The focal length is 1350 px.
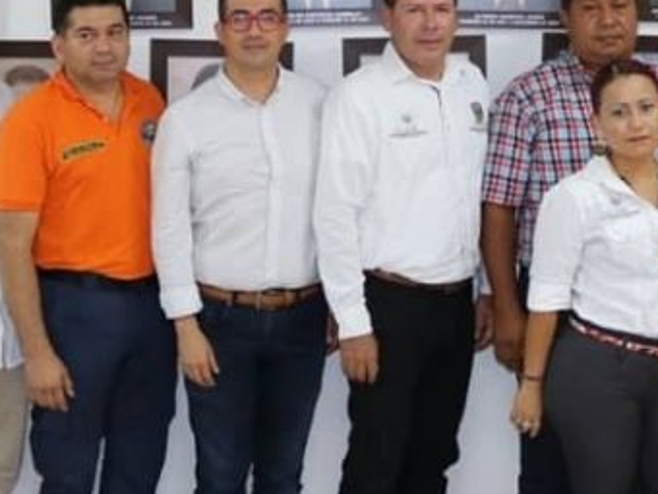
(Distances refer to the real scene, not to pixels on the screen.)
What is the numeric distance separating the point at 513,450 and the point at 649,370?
3.00ft

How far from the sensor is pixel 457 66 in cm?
349

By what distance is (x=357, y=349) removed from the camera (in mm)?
3319

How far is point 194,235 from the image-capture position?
3.41 meters

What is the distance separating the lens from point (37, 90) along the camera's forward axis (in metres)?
3.43

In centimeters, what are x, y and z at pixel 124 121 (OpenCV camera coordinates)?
(-52, -32, 345)

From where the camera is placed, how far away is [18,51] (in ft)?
12.8

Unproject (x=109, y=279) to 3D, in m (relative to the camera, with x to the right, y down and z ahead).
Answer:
(-0.56, 0.08, 3.45)

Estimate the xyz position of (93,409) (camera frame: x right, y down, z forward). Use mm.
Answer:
(-607, 418, 3533)

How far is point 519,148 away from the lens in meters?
3.41

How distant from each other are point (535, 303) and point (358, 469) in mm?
635

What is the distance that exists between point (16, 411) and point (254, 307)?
764 mm

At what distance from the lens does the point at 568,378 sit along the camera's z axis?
3214 mm

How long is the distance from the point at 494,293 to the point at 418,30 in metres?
0.73

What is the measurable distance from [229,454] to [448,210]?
0.85m

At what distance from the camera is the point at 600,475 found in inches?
127

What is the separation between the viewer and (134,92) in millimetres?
3540

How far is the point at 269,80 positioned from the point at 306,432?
92cm
